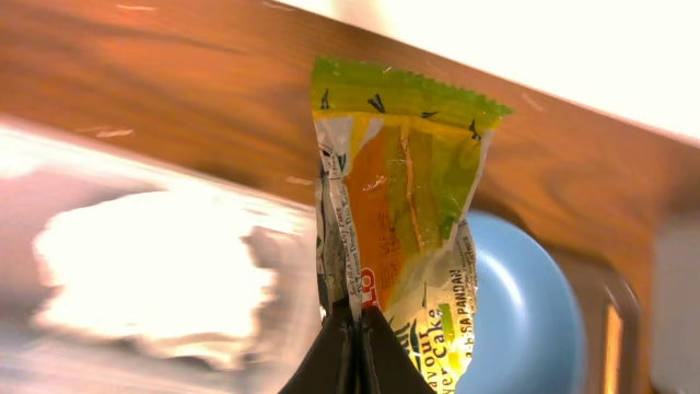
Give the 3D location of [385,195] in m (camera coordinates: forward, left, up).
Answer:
(0.109, -0.010, 0.001)

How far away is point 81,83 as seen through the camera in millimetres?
305

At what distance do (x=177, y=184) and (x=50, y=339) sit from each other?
148mm

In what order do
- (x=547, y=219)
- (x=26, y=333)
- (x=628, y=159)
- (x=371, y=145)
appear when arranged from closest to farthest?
(x=371, y=145), (x=26, y=333), (x=547, y=219), (x=628, y=159)

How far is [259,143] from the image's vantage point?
32.4cm

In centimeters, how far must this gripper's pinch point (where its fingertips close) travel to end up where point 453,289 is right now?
4.2

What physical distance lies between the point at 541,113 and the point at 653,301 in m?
0.230

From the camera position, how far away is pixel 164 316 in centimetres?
28.1

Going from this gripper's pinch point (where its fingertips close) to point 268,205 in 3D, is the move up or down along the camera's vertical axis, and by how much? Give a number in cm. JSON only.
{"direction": "up", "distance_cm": 2.7}

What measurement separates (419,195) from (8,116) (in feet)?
1.171

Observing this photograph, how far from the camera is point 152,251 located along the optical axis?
0.289m

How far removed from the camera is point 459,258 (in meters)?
0.123

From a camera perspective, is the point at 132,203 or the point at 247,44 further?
the point at 247,44

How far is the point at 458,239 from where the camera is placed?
0.409 ft

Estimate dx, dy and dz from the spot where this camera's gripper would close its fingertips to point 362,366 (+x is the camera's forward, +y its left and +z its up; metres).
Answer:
(-0.029, -0.003, 0.002)

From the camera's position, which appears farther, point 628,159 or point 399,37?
point 628,159

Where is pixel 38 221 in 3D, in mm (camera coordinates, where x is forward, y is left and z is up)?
(279, 250, -19)

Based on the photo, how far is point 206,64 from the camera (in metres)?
0.327

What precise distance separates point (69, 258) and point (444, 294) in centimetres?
30.0

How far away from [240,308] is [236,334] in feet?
0.069

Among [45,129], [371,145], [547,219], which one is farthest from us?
[547,219]

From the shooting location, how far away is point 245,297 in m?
0.294

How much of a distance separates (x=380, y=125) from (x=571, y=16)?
0.280m

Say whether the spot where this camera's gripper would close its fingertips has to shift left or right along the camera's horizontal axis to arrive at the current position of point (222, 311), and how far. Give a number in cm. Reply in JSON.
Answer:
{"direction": "left", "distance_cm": 10.5}

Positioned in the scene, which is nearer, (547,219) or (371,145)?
(371,145)

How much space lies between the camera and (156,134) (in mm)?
309

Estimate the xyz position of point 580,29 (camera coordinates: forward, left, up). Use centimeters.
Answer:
(30.1, -19.4, 14.4)
